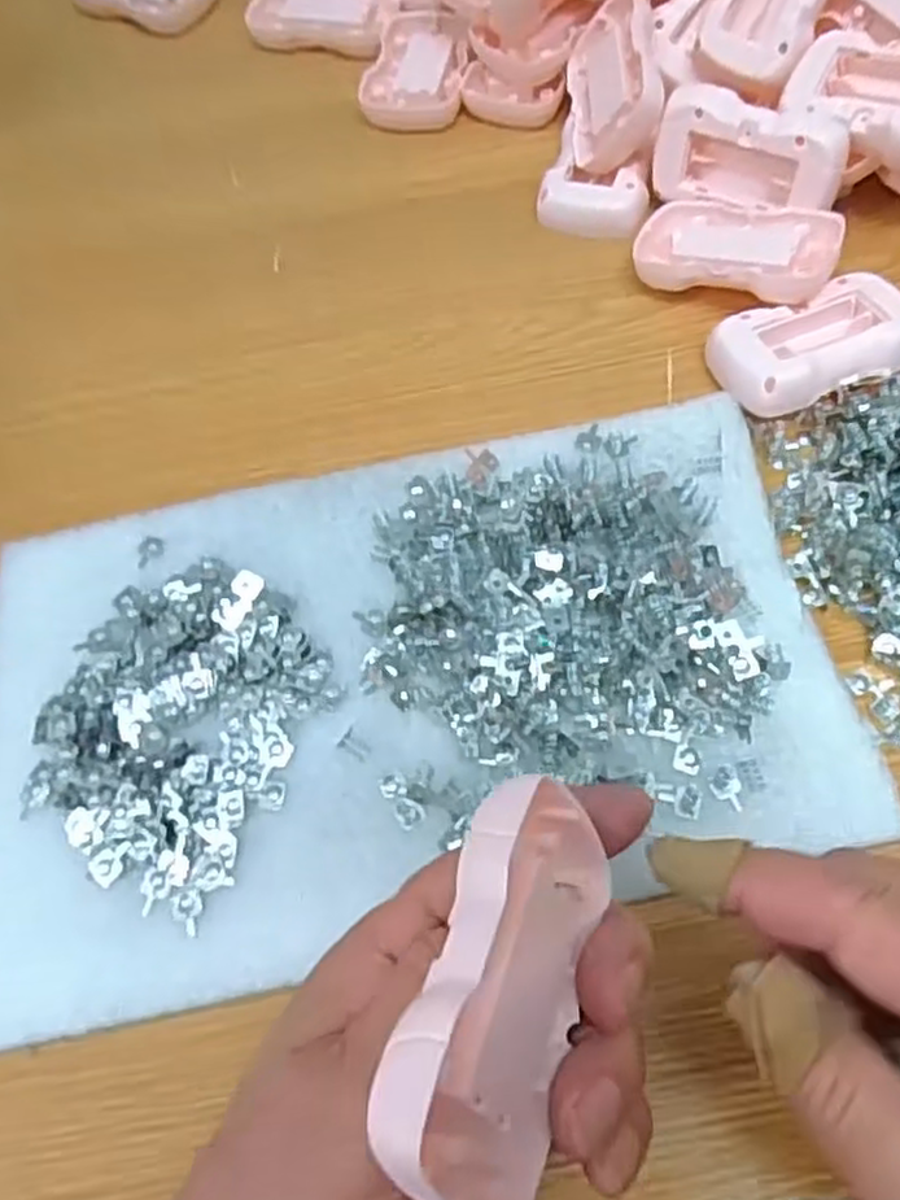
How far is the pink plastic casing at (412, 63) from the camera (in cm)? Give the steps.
Edge pixels: (414, 9), (414, 132)
True size ≈ 7.0 cm
Apparent size = 132 − 9 = 123 px
Focal length ≈ 890 px
Depth = focal length × true size ÷ apparent size = 890 × 7.0 ÷ 123 = 50.7 cm
